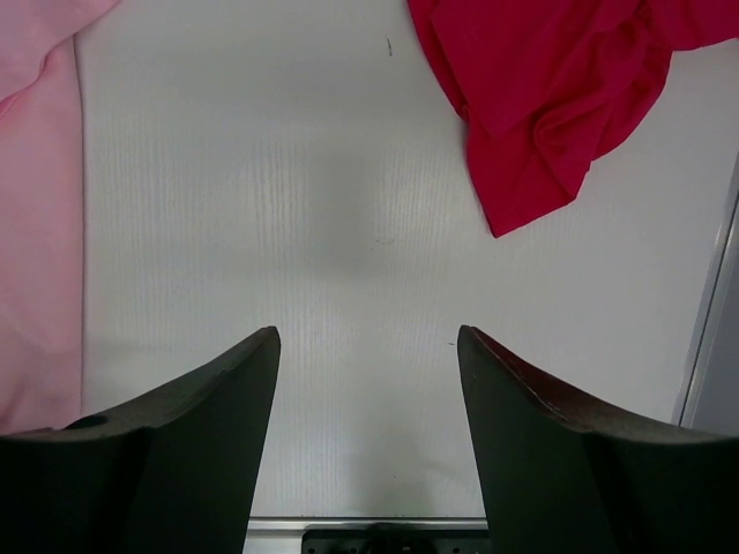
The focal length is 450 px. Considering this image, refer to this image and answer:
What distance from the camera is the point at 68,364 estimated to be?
37.1 centimetres

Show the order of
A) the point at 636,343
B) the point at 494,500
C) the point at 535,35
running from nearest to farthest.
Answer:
1. the point at 494,500
2. the point at 535,35
3. the point at 636,343

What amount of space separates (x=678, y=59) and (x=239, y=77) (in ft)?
1.097

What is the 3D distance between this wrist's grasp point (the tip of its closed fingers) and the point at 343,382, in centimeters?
25.5

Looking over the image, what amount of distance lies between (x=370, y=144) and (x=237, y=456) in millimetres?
284

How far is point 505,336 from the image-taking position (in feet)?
1.290

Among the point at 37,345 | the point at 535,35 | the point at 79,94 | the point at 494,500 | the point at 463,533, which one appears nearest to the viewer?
the point at 494,500

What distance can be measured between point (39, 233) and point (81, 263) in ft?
0.120

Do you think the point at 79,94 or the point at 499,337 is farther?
the point at 499,337

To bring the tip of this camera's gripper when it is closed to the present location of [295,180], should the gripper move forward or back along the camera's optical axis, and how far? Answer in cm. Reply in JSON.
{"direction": "forward", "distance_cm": 19.9}

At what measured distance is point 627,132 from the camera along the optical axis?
322 millimetres

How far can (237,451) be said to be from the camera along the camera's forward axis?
10.5 centimetres

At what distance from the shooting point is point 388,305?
1.244 ft

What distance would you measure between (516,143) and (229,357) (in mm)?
298

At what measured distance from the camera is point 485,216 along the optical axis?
0.365 m

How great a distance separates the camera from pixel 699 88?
35.1 cm

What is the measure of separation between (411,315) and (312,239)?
10.5 cm

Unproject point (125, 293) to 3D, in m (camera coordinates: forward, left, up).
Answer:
(0.361, 0.198, -0.009)

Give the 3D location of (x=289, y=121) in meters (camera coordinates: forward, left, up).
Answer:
(0.337, 0.061, 0.121)

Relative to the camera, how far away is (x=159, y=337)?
0.373 m

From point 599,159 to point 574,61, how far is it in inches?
3.54

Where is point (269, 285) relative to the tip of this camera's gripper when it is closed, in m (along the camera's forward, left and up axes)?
(0.218, 0.081, 0.015)

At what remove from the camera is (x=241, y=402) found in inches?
4.29

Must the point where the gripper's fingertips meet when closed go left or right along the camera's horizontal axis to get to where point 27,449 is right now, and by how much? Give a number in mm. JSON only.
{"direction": "left", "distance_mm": 31}

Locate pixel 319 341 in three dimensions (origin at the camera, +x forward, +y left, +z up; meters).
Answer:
(0.383, 0.044, -0.049)

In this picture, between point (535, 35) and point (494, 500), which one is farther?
point (535, 35)
